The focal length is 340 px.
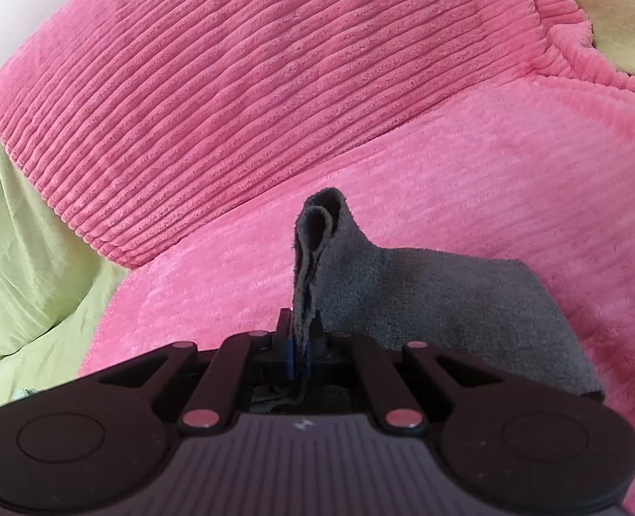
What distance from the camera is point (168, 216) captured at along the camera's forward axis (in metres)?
0.510

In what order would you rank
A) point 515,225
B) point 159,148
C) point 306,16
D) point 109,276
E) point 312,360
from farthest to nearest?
point 109,276
point 159,148
point 306,16
point 515,225
point 312,360

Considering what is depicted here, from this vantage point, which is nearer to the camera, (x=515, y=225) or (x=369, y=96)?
(x=515, y=225)

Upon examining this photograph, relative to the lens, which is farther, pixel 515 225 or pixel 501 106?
pixel 501 106

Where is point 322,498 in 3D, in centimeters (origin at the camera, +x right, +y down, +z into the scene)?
(0.1, 3.5, 4.1)

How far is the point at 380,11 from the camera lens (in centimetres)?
35.2

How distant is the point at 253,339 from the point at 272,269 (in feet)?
0.854

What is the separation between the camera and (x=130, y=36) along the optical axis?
33.7 cm

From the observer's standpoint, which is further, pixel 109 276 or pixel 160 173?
pixel 109 276

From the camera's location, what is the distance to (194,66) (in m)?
0.374

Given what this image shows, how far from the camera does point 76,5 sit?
316mm

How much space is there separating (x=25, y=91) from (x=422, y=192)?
23.80 inches

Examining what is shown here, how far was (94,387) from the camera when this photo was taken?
5.7cm

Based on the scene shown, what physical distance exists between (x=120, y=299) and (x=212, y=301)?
0.901 ft

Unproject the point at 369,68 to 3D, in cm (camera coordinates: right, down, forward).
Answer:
(6.9, -24.2, 39.5)

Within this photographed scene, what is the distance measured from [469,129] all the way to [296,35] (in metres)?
0.240

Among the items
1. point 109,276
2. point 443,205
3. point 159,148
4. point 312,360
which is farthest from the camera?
point 109,276

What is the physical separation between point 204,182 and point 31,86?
1.144 ft

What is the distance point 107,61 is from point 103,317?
41.6 cm

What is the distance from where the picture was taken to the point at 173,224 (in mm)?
523

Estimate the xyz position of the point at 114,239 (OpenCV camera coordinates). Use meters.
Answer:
(-0.359, -0.029, 0.538)

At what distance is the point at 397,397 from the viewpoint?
6.6 cm

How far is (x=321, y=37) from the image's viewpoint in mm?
368
